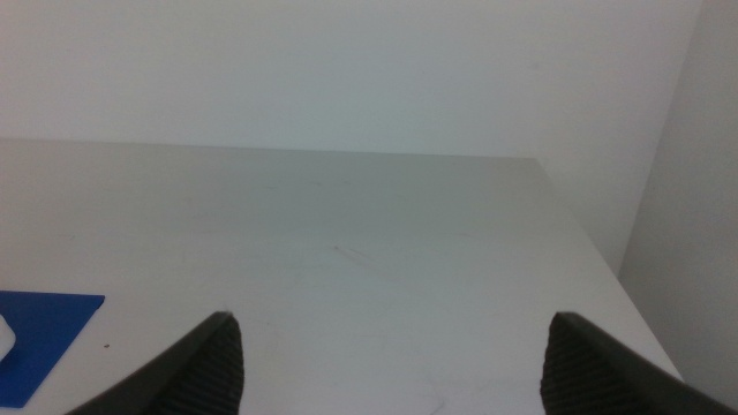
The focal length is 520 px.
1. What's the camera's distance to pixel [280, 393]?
31.5 centimetres
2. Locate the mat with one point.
[42, 323]
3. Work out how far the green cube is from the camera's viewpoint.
This photo doesn't show any green cube.
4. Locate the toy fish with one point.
I don't see the toy fish anywhere in the frame.
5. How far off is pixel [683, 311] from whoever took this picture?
59.8 centimetres
